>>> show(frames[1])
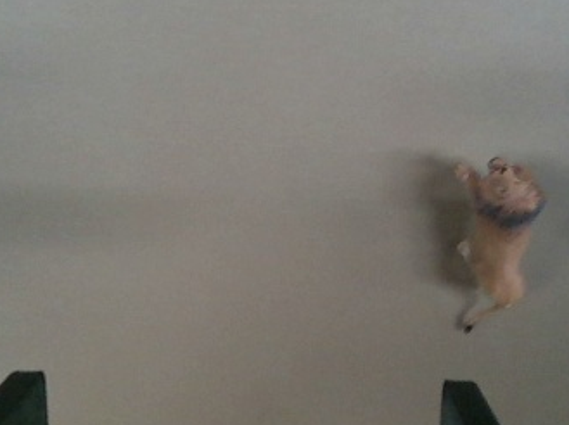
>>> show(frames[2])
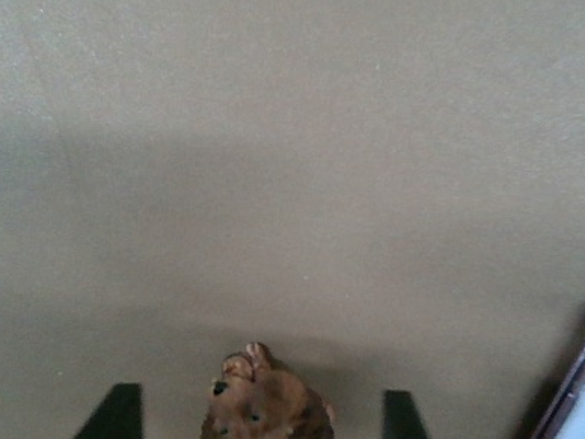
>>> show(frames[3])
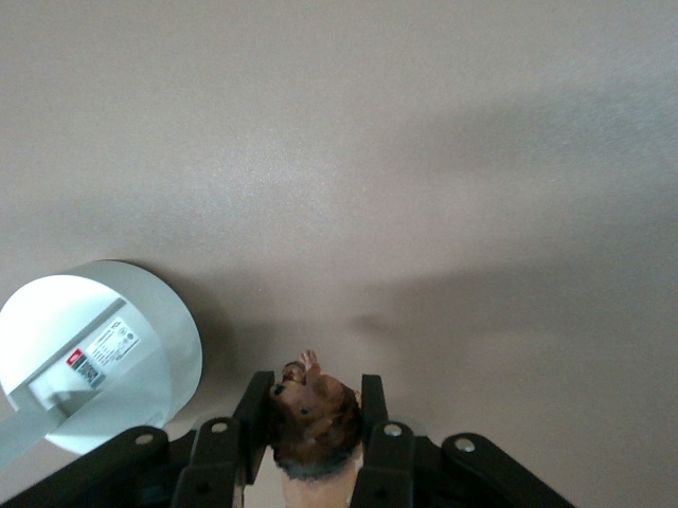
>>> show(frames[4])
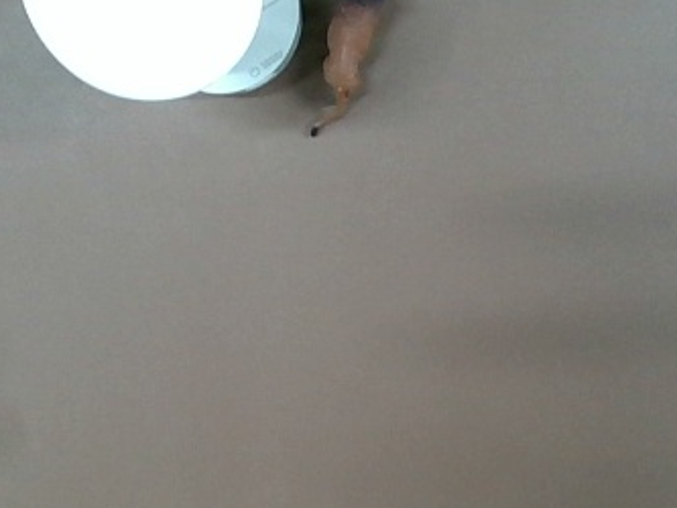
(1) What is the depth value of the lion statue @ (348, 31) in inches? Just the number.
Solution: 21.6
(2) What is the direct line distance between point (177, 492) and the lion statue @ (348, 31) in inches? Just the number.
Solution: 16.1
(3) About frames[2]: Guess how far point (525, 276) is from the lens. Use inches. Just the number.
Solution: 7.4
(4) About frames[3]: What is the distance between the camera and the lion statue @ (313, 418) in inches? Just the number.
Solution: 5.3
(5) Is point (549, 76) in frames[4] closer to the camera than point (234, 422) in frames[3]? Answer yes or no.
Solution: no
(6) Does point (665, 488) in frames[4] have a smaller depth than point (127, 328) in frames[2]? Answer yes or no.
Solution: no
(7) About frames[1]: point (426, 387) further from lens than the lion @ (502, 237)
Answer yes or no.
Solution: yes
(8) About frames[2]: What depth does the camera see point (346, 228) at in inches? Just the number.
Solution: 7.5
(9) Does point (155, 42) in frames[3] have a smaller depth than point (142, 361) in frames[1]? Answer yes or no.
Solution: yes
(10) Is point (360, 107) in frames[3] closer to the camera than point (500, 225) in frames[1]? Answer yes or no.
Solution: yes
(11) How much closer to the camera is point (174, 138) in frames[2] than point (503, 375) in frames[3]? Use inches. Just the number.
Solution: 1.7
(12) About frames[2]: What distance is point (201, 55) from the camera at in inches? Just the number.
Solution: 7.5
